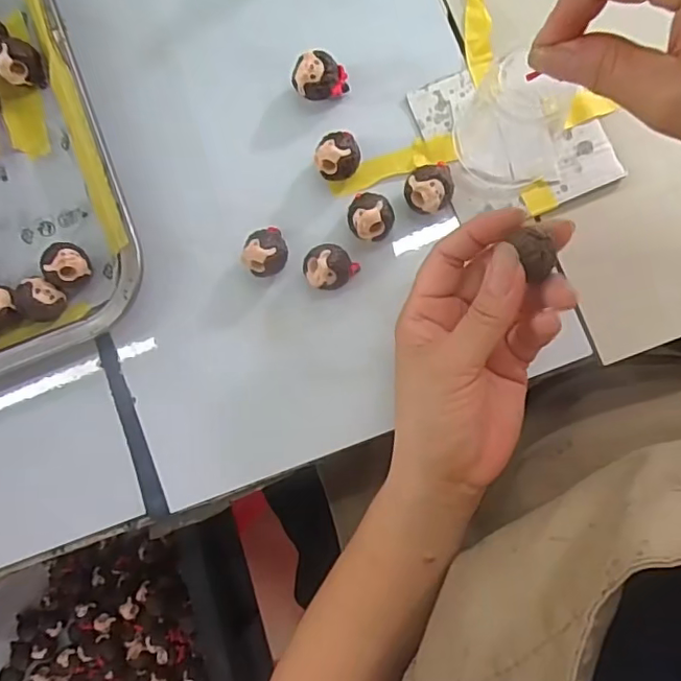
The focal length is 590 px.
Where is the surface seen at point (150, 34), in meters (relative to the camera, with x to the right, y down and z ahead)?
(-0.112, -0.180, 0.346)

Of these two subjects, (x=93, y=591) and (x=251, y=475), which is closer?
(x=251, y=475)

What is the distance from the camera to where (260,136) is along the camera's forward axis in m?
0.34

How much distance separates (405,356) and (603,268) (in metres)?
0.13

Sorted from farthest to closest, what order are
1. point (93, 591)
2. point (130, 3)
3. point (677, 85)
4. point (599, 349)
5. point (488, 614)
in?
1. point (93, 591)
2. point (130, 3)
3. point (599, 349)
4. point (488, 614)
5. point (677, 85)

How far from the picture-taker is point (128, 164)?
1.084ft

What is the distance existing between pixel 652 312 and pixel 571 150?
99 millimetres

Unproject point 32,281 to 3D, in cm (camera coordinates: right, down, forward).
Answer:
(-17.1, -3.3, 32.7)

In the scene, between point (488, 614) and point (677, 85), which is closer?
point (677, 85)

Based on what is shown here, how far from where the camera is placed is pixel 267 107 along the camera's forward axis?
343mm

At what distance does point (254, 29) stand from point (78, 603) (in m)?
0.58

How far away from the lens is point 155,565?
0.60 meters

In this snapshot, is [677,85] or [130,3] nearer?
[677,85]

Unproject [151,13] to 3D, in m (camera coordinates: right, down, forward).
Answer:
(-0.112, -0.194, 0.348)

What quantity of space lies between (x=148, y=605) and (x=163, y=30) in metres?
0.51

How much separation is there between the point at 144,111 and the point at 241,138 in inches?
2.26

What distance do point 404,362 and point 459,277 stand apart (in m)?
0.05

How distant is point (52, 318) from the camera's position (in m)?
0.34

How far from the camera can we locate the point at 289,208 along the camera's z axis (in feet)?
1.11

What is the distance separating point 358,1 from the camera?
0.34 m

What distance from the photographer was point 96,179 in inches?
12.96

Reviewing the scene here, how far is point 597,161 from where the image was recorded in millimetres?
316

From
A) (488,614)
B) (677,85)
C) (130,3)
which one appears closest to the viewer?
(677,85)
